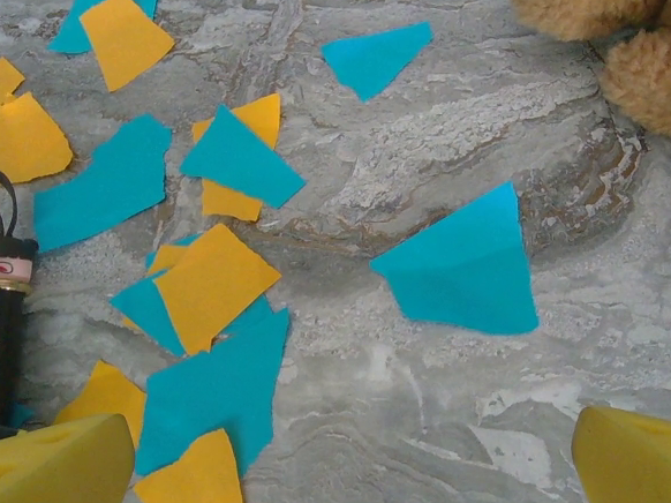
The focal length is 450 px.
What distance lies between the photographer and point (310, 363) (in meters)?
0.21

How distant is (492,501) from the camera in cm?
18.3

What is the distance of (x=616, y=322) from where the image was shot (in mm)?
199

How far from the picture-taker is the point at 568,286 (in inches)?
8.15

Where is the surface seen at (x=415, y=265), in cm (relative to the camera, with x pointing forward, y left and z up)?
(22.1, -3.9, -0.7)

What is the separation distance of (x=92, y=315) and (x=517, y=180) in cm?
23.3

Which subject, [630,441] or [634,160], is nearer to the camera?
[630,441]

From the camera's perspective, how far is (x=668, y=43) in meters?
0.20

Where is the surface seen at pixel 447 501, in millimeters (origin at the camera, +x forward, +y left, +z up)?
(186, -48, -106)

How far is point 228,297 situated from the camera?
0.752 feet

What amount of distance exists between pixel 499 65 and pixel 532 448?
0.658ft

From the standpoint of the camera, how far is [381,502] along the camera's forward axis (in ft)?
0.62

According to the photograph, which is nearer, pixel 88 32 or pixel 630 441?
pixel 630 441

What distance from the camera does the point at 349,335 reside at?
0.708 ft

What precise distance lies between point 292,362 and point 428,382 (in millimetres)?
65

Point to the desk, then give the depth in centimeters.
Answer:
(462,113), 24.6 centimeters

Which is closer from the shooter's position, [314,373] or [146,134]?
[314,373]

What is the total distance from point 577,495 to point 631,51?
19.7 centimetres
